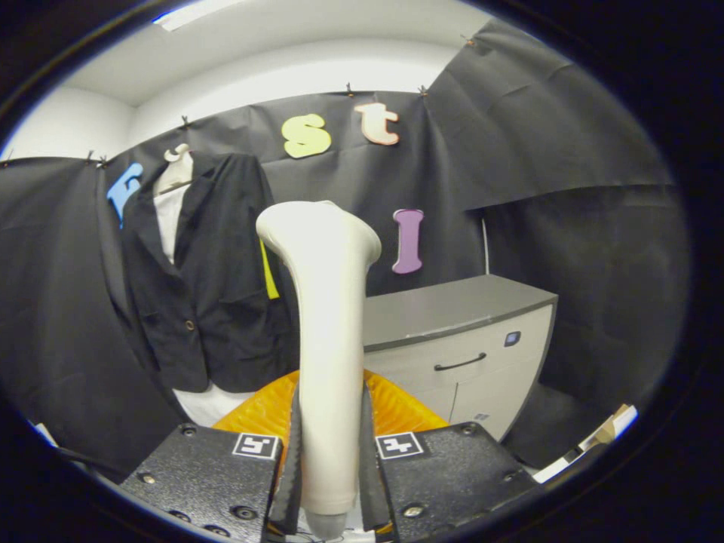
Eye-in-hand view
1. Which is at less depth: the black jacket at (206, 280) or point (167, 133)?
Pretty sure it's the black jacket at (206, 280).
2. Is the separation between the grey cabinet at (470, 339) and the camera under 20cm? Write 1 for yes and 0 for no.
0
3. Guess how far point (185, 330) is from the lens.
Around 40.5cm.
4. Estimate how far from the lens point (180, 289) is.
Somewhere near 40.6cm.
